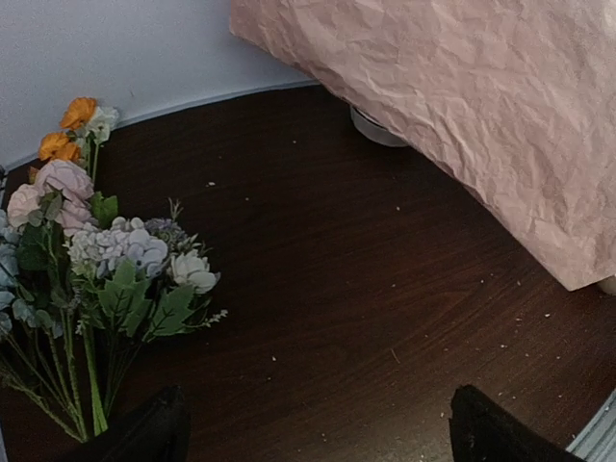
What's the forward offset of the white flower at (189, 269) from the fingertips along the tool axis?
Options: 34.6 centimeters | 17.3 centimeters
17.3 centimeters
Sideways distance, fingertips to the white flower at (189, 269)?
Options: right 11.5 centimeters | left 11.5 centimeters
left 11.5 centimeters
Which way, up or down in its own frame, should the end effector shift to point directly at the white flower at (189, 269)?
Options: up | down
down
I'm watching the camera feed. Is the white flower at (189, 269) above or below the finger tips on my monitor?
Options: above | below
above
